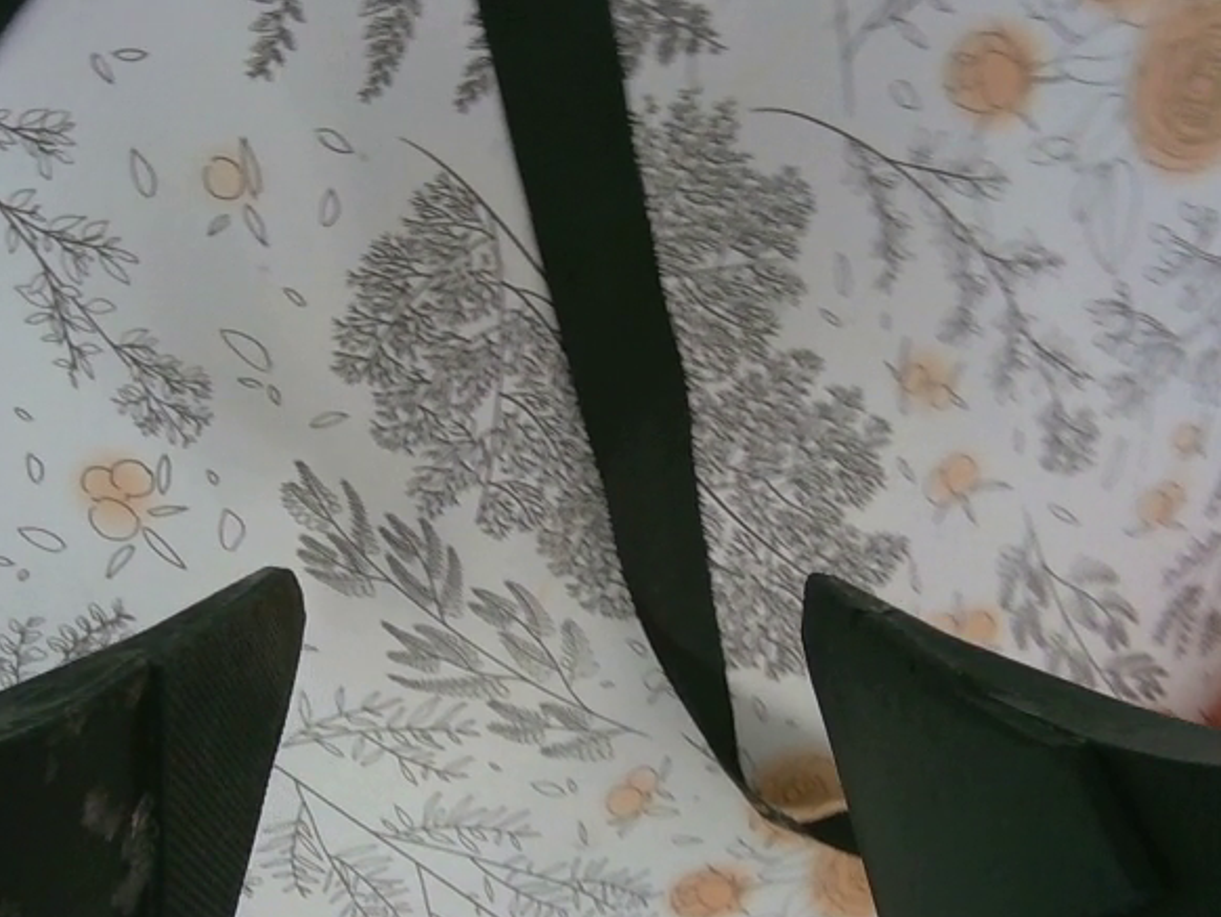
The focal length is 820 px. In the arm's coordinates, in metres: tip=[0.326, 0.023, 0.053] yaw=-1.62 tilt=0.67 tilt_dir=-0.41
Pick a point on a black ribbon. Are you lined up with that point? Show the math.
Black ribbon: at (546, 26)
Spot straight below the gripper: (502, 524)
Offset right in the image ~ 0.009 m
Offset up in the image ~ 0.102 m
Image right, in the arm's axes = (cos(yaw), sin(yaw)) = (cos(-1.62), sin(-1.62)) = (-0.049, -0.999)
Image up, in the arm's axes = (-sin(yaw), cos(yaw)) = (0.999, -0.049)
Move = offset right * image right + offset up * image up = 0.009 * (-0.049, -0.999) + 0.102 * (0.999, -0.049) = (0.101, -0.014) m
New position = tip + move = (0.326, 0.023) + (0.101, -0.014) = (0.427, 0.009) m
Length of the move = sqrt(0.101**2 + (-0.014)**2) = 0.102 m
Lined up (within 0.02 m)? 0.102 >= 0.02, so no
